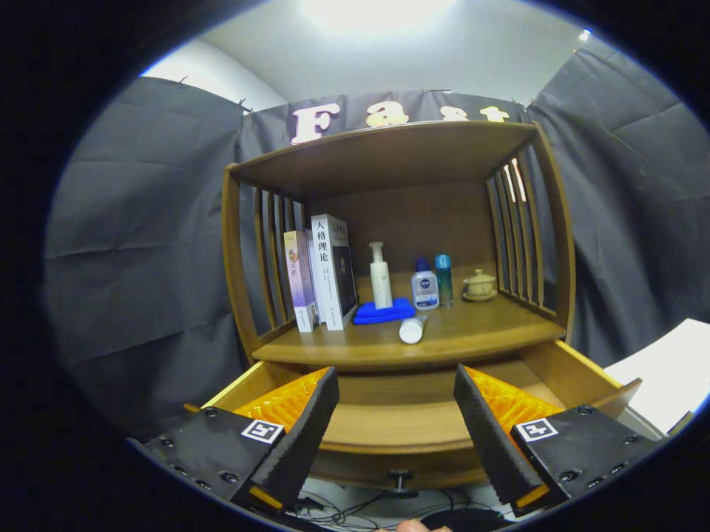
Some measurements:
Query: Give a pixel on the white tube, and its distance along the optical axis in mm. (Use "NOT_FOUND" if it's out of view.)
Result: (411, 330), 361 millimetres
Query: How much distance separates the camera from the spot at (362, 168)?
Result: Along the camera's viewing axis, the spot at (362, 168) is 470 millimetres out.
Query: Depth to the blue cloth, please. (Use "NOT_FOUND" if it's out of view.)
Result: In this image, the depth of the blue cloth is roughly 511 millimetres.
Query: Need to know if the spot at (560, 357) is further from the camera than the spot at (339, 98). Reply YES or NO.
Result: NO
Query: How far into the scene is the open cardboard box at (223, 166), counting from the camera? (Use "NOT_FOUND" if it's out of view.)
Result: NOT_FOUND
